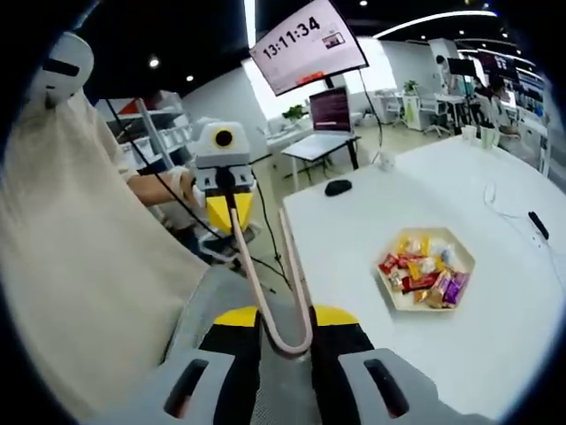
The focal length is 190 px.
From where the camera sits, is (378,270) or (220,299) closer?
(220,299)

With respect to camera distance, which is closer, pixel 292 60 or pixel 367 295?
pixel 367 295

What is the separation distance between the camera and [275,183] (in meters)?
2.977

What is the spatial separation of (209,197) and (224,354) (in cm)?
16.0

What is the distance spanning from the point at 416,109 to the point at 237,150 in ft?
12.883

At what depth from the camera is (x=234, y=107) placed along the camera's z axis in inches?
144.34

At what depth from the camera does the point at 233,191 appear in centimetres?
20.6

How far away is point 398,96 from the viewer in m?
2.880

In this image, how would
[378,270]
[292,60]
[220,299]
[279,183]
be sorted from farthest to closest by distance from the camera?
1. [279,183]
2. [292,60]
3. [378,270]
4. [220,299]

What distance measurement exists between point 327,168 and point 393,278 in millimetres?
2586

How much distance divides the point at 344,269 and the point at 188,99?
192.60 inches

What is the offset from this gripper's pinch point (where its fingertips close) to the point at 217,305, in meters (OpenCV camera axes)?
(-0.100, 0.056, 0.083)

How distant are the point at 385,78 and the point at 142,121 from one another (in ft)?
17.600

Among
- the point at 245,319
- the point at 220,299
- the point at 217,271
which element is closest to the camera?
the point at 245,319

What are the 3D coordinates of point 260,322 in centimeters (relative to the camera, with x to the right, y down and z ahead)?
(-1.4, 5.6, 9.0)

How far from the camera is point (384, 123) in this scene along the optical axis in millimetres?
3748

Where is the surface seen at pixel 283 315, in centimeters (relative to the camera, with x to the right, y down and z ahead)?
(-0.4, 16.1, 28.4)

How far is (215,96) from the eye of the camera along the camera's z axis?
3.452 m

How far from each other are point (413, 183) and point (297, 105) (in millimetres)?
2499

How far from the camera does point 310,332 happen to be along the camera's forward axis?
0.080 m

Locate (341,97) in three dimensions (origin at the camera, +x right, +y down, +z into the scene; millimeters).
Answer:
(247, -539, 677)

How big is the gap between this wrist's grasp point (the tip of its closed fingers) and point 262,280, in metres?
1.406

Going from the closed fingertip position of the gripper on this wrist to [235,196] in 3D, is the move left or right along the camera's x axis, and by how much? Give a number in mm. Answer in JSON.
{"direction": "left", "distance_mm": 65}

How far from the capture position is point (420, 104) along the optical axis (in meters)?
2.331

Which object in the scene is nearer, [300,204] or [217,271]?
[217,271]

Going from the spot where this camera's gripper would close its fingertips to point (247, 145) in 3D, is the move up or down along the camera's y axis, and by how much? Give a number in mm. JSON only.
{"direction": "up", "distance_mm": 159}

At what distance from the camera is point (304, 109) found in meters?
2.575
